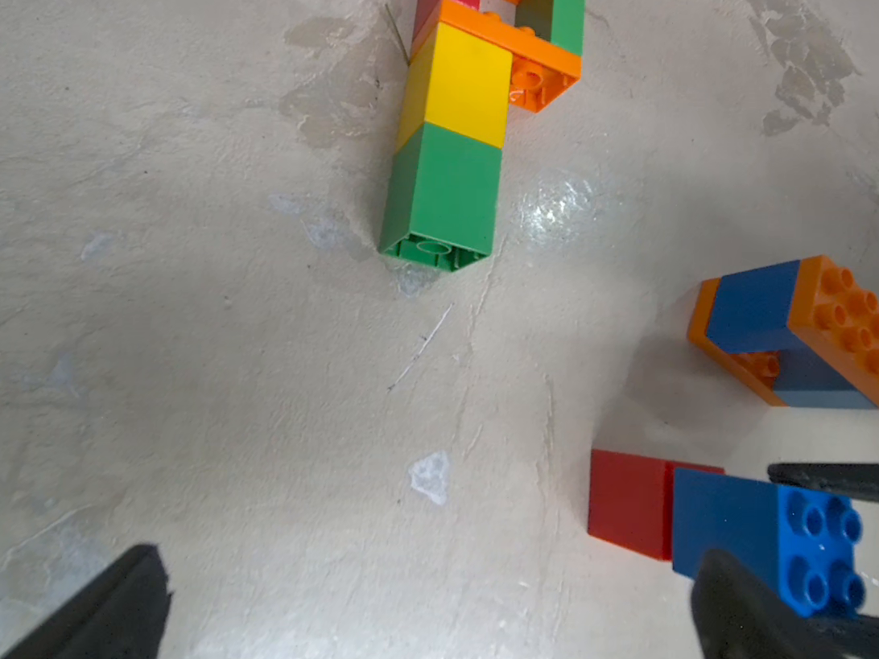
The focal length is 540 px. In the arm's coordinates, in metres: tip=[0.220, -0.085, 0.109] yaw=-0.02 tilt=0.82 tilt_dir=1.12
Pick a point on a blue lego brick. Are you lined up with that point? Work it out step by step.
Blue lego brick: pixel (794, 531)
Spot straight below the gripper: (319, 504)
Offset right in the image ≈ 0.124 m
Offset up in the image ≈ -0.006 m
Image right, in the arm's axes = (cos(yaw), sin(yaw)) = (cos(-0.02), sin(-0.02)) = (1.000, -0.020)
Image up, in the arm's axes = (-sin(yaw), cos(yaw)) = (0.020, 1.000)
Move = offset right × image right + offset up × image up = 0.124 × (1.000, -0.020) + (-0.006) × (0.020, 1.000) = (0.124, -0.008) m
New position = tip + move = (0.220, -0.085) + (0.124, -0.008) = (0.344, -0.093) m
Length of the move = √(0.124² + (-0.008)²) = 0.124 m
Lined up (within 0.02 m)? 0.124 ≥ 0.02, so no
